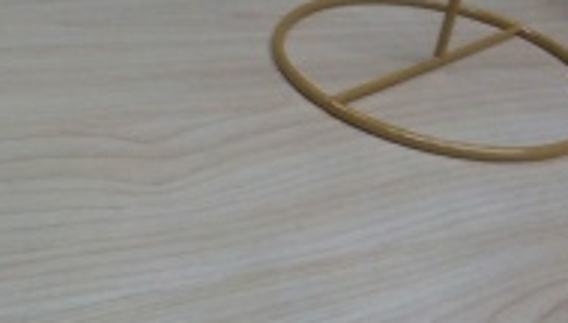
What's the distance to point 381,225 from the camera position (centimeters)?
22.5
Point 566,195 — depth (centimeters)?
25.6
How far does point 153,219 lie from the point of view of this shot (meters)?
0.210
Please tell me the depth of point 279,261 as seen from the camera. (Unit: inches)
8.0
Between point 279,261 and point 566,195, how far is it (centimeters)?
12.1
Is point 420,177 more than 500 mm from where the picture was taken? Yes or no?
No.
